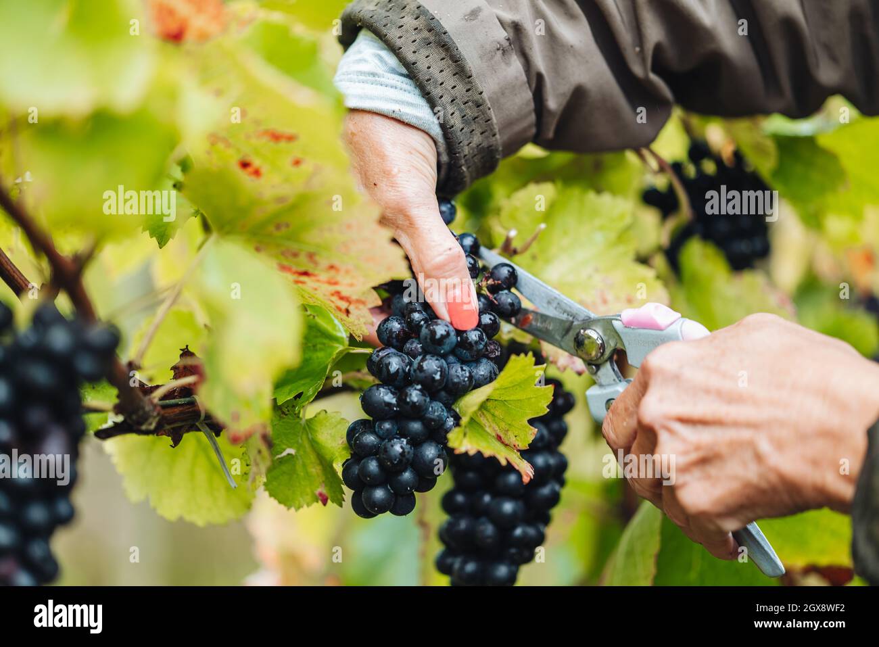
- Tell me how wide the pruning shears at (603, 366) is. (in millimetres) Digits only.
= 53
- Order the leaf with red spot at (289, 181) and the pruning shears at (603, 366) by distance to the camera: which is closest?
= leaf with red spot
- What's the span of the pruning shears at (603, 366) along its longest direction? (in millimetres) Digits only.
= 204
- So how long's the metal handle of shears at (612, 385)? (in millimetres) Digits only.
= 134
